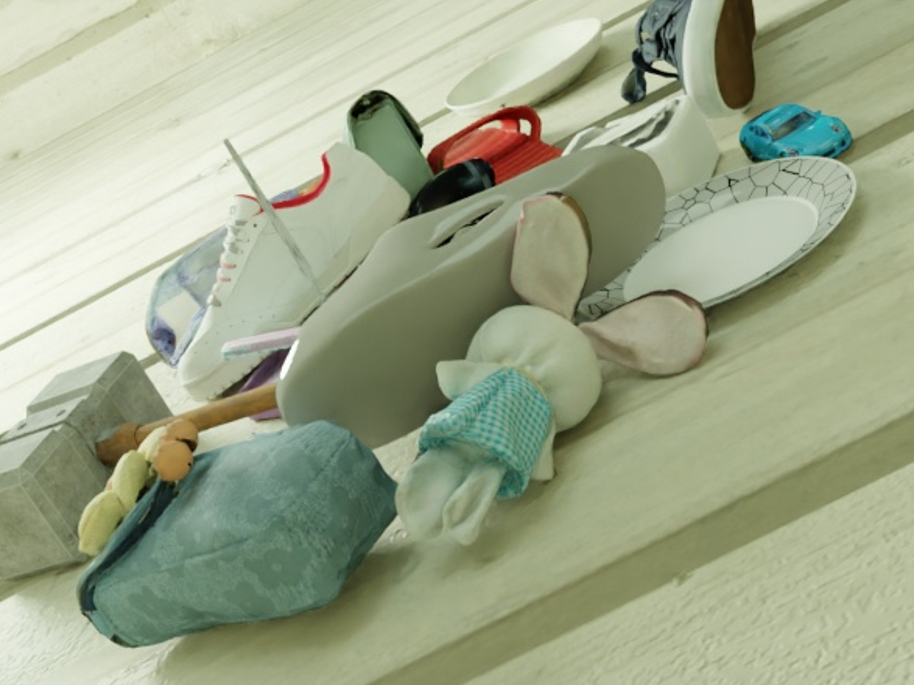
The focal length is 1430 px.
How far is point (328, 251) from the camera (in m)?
1.092
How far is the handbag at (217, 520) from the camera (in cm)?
78.9
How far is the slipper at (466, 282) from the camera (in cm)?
86.2
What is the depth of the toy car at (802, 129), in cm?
98.9
